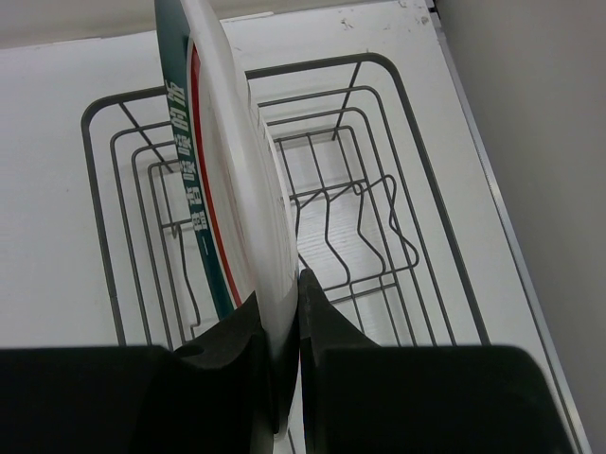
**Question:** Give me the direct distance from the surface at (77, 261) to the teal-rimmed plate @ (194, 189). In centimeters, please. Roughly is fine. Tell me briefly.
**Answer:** Roughly 20 cm in a straight line.

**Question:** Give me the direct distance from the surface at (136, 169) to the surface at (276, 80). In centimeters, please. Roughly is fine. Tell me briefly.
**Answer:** Roughly 18 cm in a straight line.

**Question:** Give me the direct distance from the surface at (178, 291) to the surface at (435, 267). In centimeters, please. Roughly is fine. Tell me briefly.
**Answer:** Roughly 26 cm in a straight line.

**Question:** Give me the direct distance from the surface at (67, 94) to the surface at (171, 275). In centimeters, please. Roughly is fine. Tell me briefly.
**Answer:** Roughly 22 cm in a straight line.

